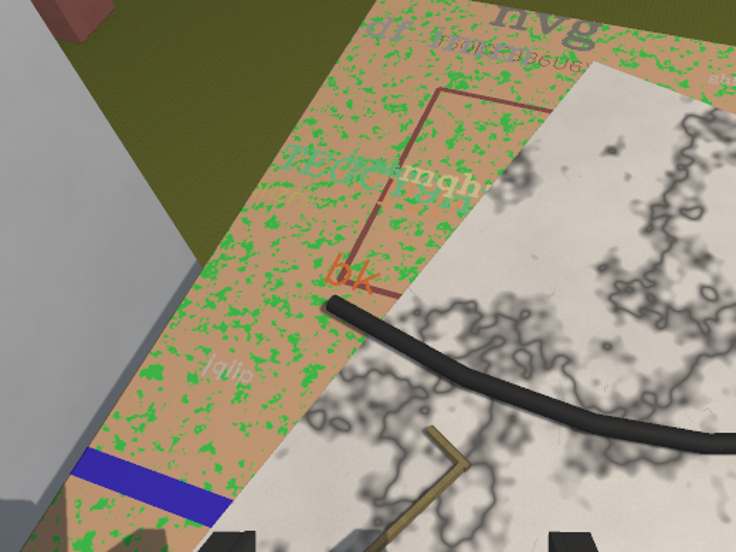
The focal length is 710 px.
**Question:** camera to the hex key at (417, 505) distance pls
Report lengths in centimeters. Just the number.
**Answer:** 21

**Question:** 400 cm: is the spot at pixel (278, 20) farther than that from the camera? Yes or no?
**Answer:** no

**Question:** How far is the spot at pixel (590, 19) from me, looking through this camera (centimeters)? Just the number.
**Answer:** 173

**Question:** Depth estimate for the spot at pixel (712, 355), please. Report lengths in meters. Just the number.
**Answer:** 0.22

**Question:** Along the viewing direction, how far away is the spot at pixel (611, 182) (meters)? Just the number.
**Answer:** 0.27

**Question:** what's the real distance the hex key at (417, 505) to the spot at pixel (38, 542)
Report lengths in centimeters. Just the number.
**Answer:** 11

